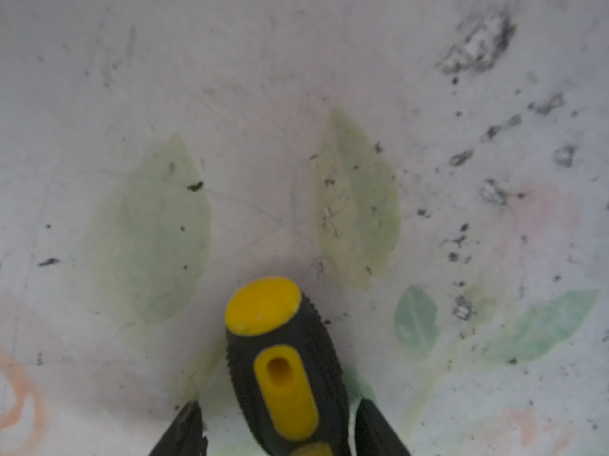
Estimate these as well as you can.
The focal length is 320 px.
### Which is farther away in this picture, the surface at [149, 22] or the surface at [554, 397]?
the surface at [554, 397]

### depth of the surface at [529, 68]
Measure in cm.
8.3 centimetres

### The surface at [293, 4] is how far from the camera in cm?
7.2 centimetres

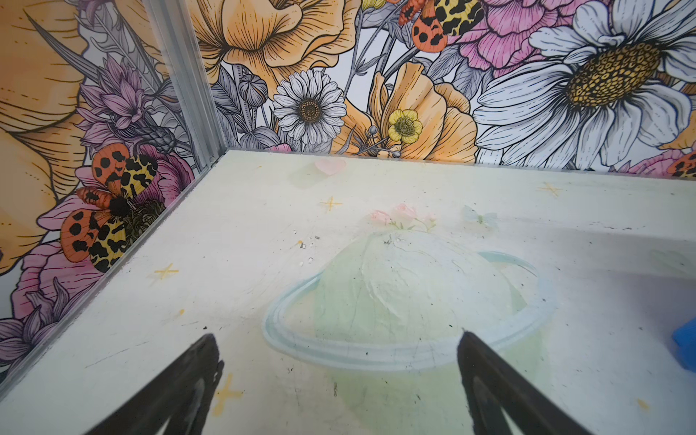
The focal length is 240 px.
### Which is farther away in this picture, the surface at [315, 222] or the surface at [78, 375]?
the surface at [315, 222]

### depth of the surface at [82, 323]
Measure in cm.
20.7 centimetres

### The surface at [319, 72] is how far from the camera in cm?
39.6 centimetres

